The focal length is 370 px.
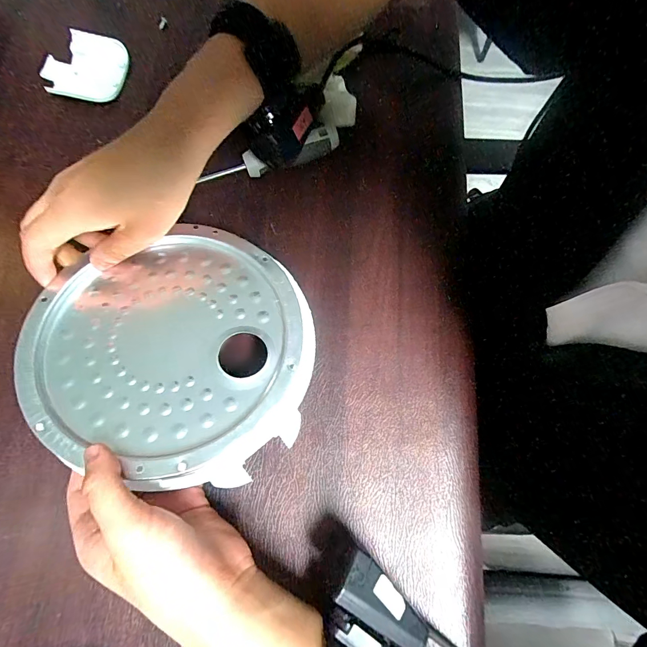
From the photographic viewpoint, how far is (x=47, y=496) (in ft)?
0.925

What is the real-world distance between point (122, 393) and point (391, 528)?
8.25 inches

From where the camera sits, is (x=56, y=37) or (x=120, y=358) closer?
(x=120, y=358)

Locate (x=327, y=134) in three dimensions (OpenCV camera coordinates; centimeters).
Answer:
(0.4, -17.2, 33.6)

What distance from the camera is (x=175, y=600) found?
18.6 centimetres

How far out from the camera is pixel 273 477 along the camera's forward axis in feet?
0.905

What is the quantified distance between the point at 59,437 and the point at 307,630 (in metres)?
0.180

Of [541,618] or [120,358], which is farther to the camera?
[541,618]

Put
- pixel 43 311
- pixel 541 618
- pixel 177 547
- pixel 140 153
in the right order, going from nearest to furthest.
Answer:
1. pixel 177 547
2. pixel 140 153
3. pixel 43 311
4. pixel 541 618

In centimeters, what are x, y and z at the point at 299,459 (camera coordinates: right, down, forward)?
(-1.8, 10.3, 28.0)

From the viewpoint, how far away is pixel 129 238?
0.249 m

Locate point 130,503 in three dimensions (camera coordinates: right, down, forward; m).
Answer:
(-0.101, 0.094, 0.193)

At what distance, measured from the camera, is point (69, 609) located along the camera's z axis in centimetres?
25.3

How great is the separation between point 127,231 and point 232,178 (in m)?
0.126

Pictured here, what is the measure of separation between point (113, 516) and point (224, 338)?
0.397ft

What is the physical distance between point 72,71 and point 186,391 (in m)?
0.386

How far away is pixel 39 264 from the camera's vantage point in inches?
9.77

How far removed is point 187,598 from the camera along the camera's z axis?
18.6 centimetres

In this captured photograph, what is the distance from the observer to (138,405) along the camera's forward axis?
0.238 m

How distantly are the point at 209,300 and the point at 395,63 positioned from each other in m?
0.292

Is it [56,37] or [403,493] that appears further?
[56,37]

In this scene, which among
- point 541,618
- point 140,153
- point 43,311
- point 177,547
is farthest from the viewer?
point 541,618

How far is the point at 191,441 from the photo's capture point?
231 mm
